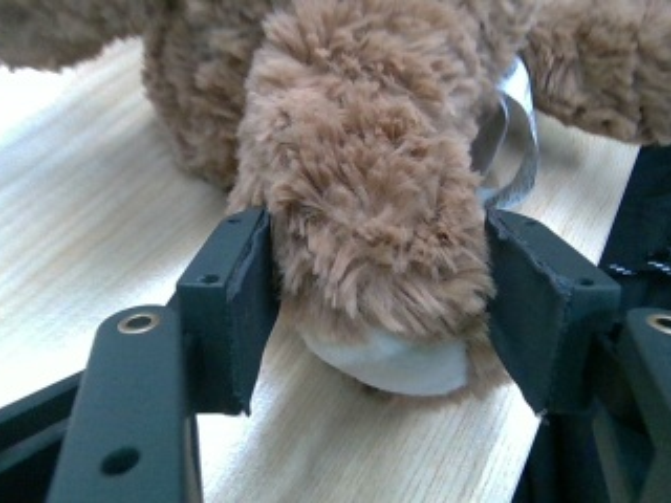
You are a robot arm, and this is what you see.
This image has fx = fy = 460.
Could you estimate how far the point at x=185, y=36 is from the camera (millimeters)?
~142 millimeters
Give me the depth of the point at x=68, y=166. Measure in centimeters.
~17.6 centimeters
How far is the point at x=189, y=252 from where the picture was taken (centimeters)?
~16.2 centimeters
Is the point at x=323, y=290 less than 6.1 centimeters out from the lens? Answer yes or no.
no
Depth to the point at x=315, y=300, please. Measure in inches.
~3.6 inches
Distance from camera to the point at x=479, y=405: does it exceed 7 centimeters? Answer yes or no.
yes
